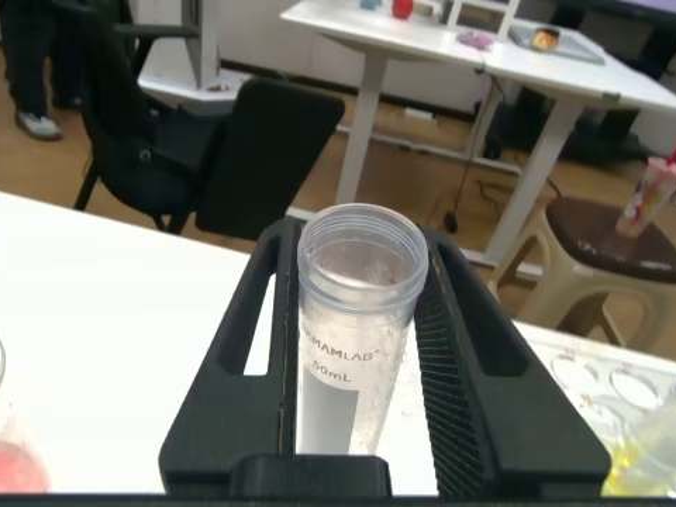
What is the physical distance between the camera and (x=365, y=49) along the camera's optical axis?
1377 mm

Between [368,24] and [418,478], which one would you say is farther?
[368,24]

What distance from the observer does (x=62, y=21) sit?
71.9 cm

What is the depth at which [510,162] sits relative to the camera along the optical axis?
258.3 centimetres

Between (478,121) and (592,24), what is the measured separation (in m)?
0.804

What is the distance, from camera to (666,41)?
2389mm

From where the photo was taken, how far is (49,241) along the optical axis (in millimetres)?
384

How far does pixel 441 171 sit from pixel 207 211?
1.698m

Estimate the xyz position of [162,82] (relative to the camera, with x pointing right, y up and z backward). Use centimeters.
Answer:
(-73.4, 71.5, -188.3)

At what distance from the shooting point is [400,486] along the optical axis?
27.5 centimetres

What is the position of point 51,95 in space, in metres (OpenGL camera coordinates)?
(-1.407, 0.778, -2.178)

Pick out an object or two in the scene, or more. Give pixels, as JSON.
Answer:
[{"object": "emptied-looking tube", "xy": [351, 338]}]

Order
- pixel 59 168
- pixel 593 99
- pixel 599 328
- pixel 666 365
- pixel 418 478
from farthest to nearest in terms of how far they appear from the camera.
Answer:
pixel 59 168 > pixel 599 328 > pixel 593 99 > pixel 666 365 > pixel 418 478

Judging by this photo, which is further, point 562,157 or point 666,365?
point 562,157

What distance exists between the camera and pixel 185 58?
1.849m

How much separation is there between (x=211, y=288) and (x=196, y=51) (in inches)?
68.91

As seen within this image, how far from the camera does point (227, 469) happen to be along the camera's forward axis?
0.065 m

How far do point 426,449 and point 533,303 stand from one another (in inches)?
37.41
